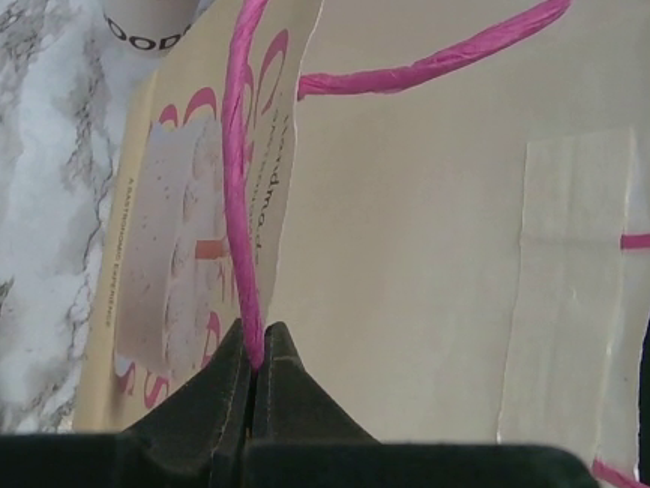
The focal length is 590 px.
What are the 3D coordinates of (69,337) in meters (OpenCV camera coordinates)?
(-0.172, 0.063, 0.383)

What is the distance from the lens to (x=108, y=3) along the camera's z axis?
0.394m

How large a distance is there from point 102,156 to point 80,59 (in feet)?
0.262

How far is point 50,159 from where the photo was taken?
0.407 metres

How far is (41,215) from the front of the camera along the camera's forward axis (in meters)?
0.396

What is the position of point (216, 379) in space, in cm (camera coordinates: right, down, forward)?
(-1.9, 2.3, 10.0)

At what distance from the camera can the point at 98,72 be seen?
435 mm

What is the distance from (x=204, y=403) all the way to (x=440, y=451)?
61 mm

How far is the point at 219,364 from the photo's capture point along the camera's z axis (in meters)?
0.108

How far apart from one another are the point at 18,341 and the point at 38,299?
3.0cm

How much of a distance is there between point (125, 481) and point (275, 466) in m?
0.011

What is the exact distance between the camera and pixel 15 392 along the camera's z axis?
14.31 inches

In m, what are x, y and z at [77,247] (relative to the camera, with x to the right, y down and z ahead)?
(-0.173, 0.002, 0.399)

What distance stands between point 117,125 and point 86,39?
7.3 cm

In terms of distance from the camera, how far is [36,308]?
38.0cm

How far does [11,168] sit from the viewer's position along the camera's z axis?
397mm

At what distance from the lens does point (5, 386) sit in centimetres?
36.2
